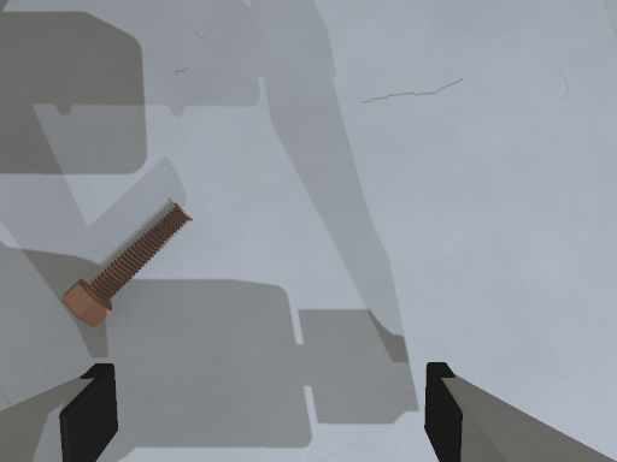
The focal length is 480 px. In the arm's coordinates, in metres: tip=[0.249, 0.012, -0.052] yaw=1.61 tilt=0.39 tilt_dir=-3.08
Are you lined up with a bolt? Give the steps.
Bolt: at (116, 276)
Where the gripper would land: (274, 393)
Offset right in the image ≈ -0.047 m
Offset up in the image ≈ 0.034 m
Image right, in the arm's axes = (cos(yaw), sin(yaw)) = (cos(1.61), sin(1.61)) = (-0.039, 0.999)
Image up, in the arm's axes = (-sin(yaw), cos(yaw)) = (-0.999, -0.039)
Move = offset right × image right + offset up × image up = -0.047 × (-0.039, 0.999) + 0.034 × (-0.999, -0.039) = (-0.032, -0.048) m
Target = tip + move = (0.249, 0.012) + (-0.032, -0.048) = (0.217, -0.036) m
Length of the move = √((-0.032)² + (-0.048)²) = 0.058 m
Lined up (within 0.02 m)? 0.058 ≥ 0.02, so no
